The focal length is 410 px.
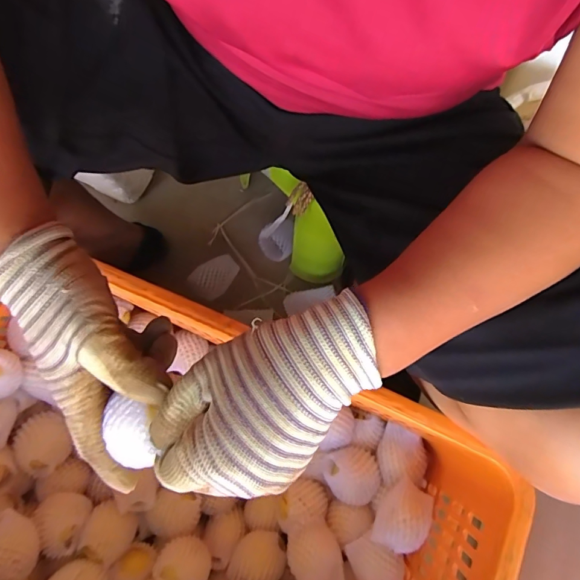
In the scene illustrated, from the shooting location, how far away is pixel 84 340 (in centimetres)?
24.1

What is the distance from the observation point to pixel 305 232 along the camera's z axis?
60.0 centimetres

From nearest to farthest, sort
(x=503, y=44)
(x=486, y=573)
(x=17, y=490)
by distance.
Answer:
(x=503, y=44) → (x=486, y=573) → (x=17, y=490)

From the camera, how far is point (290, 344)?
22.4cm

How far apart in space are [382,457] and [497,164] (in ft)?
1.277

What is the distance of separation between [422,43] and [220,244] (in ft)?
1.818

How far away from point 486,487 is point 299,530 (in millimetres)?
238

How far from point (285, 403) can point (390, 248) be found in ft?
0.647

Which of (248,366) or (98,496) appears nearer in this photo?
(248,366)

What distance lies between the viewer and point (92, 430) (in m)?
0.274

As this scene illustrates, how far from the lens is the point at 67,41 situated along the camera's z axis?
0.328m

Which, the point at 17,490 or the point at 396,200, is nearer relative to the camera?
the point at 396,200

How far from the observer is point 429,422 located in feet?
1.143

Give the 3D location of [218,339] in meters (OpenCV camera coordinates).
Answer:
(-0.073, 0.050, 0.431)

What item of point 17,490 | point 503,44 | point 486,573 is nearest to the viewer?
point 503,44

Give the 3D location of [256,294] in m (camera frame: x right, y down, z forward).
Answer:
(-0.054, 0.007, 0.699)

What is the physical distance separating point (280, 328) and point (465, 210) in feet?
0.479

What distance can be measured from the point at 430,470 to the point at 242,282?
0.397m

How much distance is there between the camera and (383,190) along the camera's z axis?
350 mm

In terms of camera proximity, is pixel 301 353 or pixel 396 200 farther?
pixel 396 200

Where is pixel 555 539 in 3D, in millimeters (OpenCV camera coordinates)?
(290, 270, 446)

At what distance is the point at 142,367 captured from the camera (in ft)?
0.818

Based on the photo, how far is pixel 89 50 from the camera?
1.108 ft
